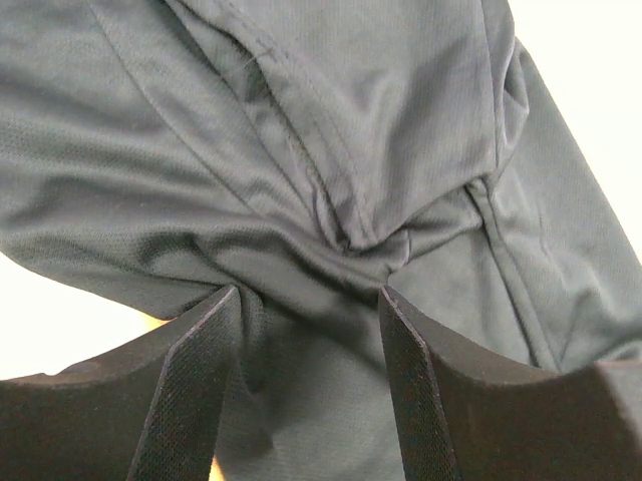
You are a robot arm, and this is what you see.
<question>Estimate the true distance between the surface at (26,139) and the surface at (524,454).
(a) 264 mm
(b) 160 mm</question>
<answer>(b) 160 mm</answer>
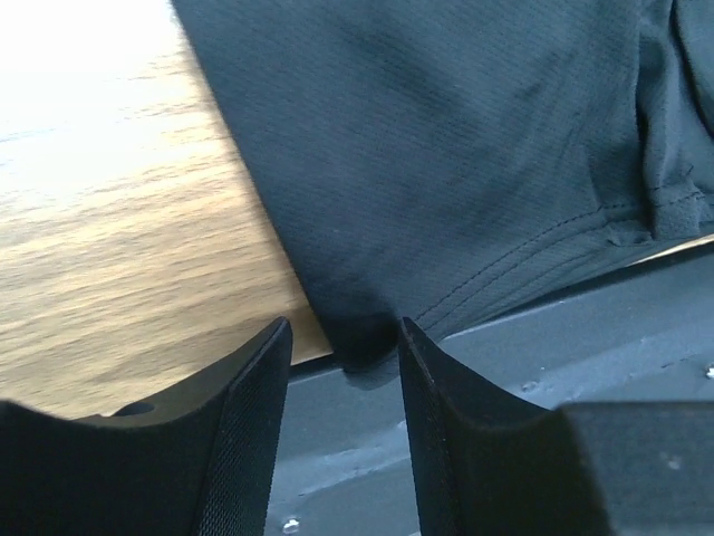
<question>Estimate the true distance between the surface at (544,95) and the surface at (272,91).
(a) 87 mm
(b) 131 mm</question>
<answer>(a) 87 mm</answer>
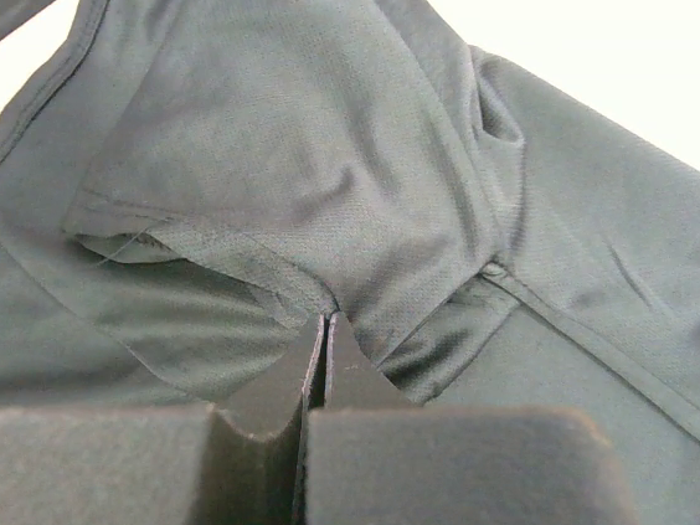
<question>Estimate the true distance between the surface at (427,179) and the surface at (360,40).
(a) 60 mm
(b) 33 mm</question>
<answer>(a) 60 mm</answer>
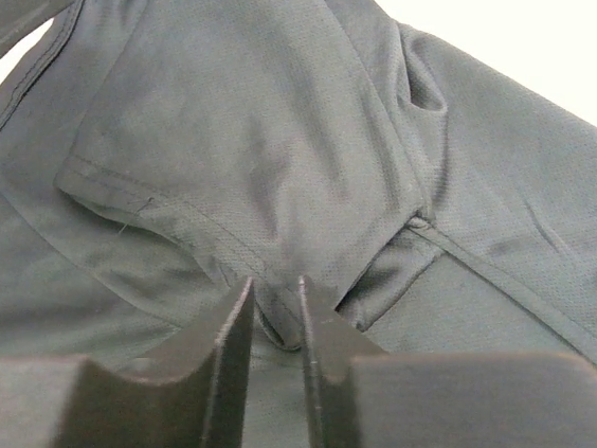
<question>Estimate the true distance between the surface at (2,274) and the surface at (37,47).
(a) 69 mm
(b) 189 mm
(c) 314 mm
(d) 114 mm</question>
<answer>(d) 114 mm</answer>
